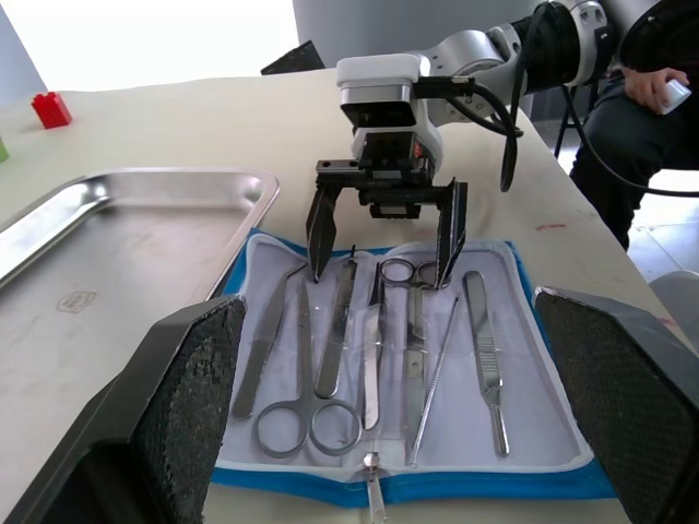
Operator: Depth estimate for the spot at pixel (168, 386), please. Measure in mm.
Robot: 63 mm.
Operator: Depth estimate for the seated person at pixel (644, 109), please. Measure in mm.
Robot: 841 mm.
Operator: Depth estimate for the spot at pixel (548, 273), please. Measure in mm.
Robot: 261 mm.
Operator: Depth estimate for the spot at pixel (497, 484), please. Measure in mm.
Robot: 160 mm.
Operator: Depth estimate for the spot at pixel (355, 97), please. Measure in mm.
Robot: 234 mm.
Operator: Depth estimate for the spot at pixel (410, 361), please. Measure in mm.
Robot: 215 mm.
